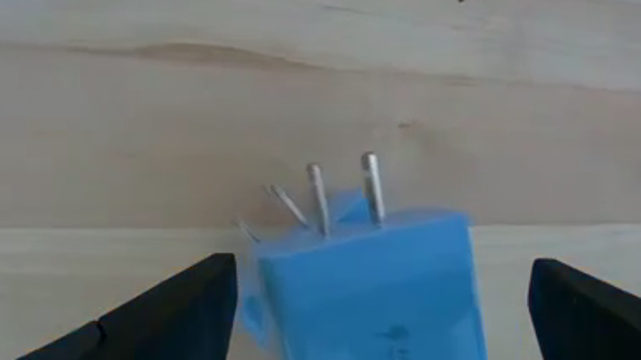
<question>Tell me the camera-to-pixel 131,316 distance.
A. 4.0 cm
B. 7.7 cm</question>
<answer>B</answer>
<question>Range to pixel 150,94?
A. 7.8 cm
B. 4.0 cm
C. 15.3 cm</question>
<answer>C</answer>
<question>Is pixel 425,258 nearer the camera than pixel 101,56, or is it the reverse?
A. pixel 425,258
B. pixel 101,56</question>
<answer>A</answer>
